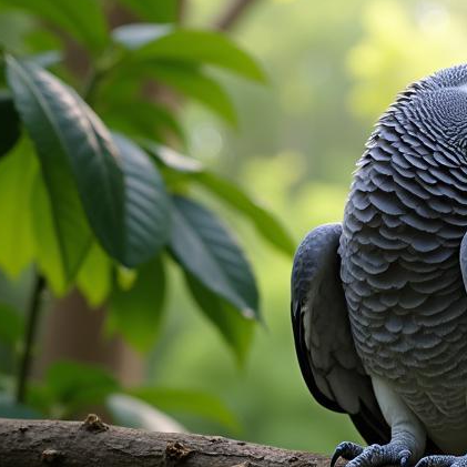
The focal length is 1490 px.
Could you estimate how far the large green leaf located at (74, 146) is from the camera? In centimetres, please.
~72.3 centimetres
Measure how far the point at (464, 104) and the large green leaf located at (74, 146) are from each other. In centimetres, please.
~20.5 centimetres
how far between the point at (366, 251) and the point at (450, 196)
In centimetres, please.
~5.3 centimetres
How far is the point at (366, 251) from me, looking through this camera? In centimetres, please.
~77.5 centimetres
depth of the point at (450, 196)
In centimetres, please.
~78.0 centimetres
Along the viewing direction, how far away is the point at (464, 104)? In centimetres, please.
~79.3 centimetres
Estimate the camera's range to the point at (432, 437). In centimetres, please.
~82.5 centimetres
